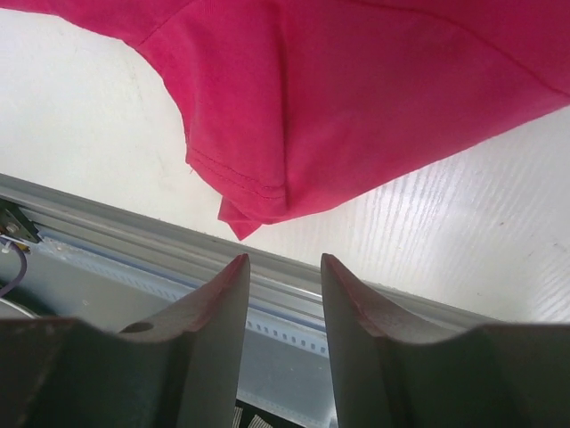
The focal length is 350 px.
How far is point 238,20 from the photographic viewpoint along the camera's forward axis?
137 millimetres

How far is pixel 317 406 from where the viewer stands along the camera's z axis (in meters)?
0.544

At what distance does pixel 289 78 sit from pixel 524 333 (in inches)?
5.32

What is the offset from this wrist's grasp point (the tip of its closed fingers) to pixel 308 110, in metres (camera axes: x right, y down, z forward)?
(0.011, -0.065, 0.003)

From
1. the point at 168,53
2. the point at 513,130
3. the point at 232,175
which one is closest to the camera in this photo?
the point at 513,130

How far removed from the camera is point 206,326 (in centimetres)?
8.4

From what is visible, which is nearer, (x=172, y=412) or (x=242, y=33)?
(x=172, y=412)

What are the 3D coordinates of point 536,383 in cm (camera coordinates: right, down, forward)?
(2.3, 1.5, 3.2)

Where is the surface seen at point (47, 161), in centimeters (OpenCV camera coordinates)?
(-20.0, -4.8, 28.9)

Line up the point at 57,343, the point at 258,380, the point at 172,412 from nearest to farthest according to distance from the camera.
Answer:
1. the point at 57,343
2. the point at 172,412
3. the point at 258,380

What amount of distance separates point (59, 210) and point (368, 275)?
1.040 feet

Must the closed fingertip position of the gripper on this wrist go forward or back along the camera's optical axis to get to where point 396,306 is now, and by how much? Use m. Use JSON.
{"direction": "back", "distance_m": 0.065}

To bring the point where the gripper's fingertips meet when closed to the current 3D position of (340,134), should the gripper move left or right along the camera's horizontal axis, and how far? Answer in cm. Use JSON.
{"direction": "right", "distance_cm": 2.6}

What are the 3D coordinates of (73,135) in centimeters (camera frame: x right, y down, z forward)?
(-15.2, -5.9, 24.7)

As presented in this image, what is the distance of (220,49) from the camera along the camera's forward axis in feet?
0.484

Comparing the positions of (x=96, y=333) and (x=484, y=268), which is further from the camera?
(x=484, y=268)

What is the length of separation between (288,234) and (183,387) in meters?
0.177

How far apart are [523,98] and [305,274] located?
19.2cm

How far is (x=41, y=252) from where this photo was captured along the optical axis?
47.0cm

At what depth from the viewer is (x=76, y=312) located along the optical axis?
68.2 centimetres

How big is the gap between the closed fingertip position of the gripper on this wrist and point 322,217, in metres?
0.073

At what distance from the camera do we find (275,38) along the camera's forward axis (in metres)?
0.136

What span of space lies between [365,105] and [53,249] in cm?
44.3

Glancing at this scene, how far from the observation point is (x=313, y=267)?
0.261 m

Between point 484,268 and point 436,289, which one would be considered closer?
point 484,268

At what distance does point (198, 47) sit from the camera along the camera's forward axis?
15.0cm

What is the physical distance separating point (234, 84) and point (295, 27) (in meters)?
0.039
